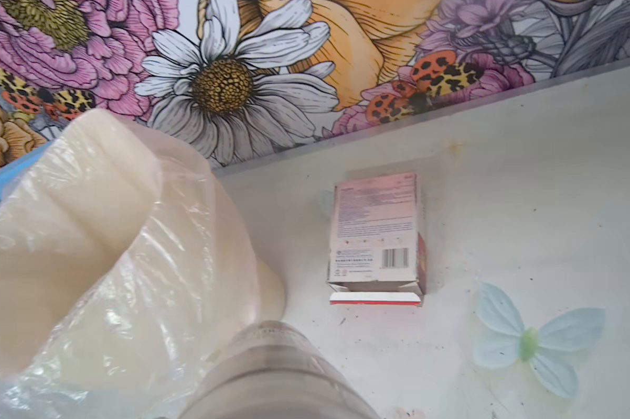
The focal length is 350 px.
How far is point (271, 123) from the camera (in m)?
0.582
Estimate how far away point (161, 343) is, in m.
0.275
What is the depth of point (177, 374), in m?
0.304
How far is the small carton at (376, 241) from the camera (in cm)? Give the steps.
True span ≈ 15.0 cm
Edge pixels: (375, 303), (379, 176)
Span in pixels = √((379 − 375)² + (303 − 176)²) = 127 px
Depth = focal length × true span / span in pixels = 350 × 15.0 / 127 = 41.3 cm
